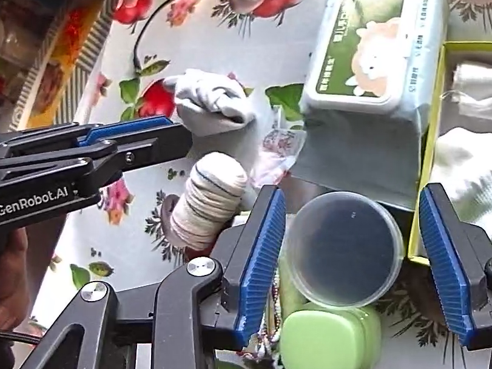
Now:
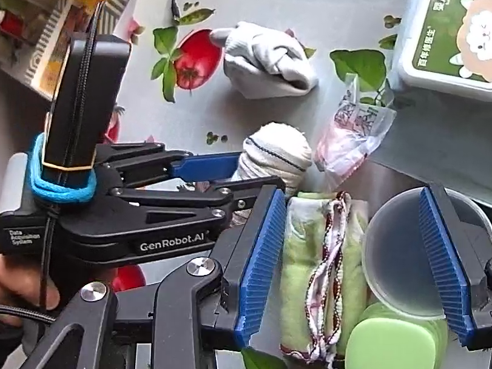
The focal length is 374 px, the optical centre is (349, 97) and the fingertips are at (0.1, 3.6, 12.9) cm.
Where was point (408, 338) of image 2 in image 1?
[331, 328]
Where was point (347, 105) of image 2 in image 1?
[272, 131]
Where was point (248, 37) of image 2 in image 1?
[193, 81]
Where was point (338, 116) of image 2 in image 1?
[264, 141]
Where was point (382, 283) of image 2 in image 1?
[307, 281]
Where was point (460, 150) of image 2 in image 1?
[366, 160]
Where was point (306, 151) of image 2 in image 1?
[239, 174]
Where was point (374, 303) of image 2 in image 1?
[306, 301]
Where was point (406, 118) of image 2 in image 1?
[318, 137]
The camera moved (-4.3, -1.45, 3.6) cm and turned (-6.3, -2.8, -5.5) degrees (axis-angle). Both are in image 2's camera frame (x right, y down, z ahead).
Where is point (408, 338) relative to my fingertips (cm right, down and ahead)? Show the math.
Same point in image 1: (331, 328)
Lens distortion: too large to triangulate
Depth: about 16.0 cm
Right of the camera: about 3.0 cm
Down from the camera: about 12.3 cm
From the fingertips = (right, down, depth) - fingertips = (3.0, 12.3, 16.0) - (0.1, 3.6, 12.9) = (2.9, 8.7, 3.1) cm
Would closing now pinch that exact spot? no
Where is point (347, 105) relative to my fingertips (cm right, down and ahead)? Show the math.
Same point in image 1: (272, 131)
Lens distortion: small
Without the rotation = (272, 131) rotated by (6.3, 2.8, 5.5) degrees = (290, 83)
Shift in x = 290 - 347 = -57 px
Pixels from centre = 290 - 349 = -59 px
Depth = (focal length * move right - pixels from centre * move ahead) / shift = (374 * (-4.3) - (-59) * 3.6) / (-57) = (-1608.2 - (-212.4)) / (-57) = -1395.8 / (-57) = 24.5 cm
Right of the camera = (x - centre x) * depth / focal length = (347 - 349) * 24.5 / 374 = -0.1 cm
Down from the camera = (y - centre y) * depth / focal length = (105 - 97) * 24.5 / 374 = 0.5 cm
From the fingertips = (right, down, depth) - fingertips = (-0.1, 0.5, 24.5) - (0.1, 3.6, 12.9) = (-0.2, -3.1, 11.6) cm
Would closing now pinch that exact spot? no
